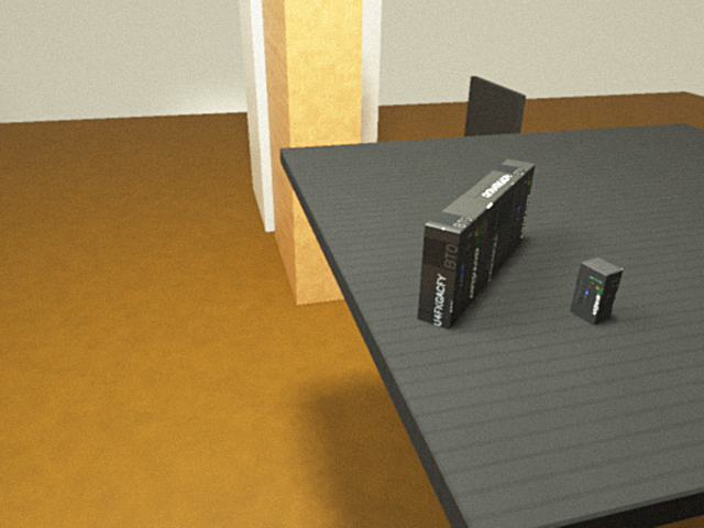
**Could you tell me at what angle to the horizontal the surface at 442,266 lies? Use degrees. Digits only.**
90

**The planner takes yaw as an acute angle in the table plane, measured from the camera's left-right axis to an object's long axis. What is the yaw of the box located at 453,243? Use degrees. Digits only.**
58

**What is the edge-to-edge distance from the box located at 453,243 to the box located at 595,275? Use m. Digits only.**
0.087

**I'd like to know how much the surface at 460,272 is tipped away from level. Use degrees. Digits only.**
90

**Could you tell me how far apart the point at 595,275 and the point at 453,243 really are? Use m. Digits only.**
0.143

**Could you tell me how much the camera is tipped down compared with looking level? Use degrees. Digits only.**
28

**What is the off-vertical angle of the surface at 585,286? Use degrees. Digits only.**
0

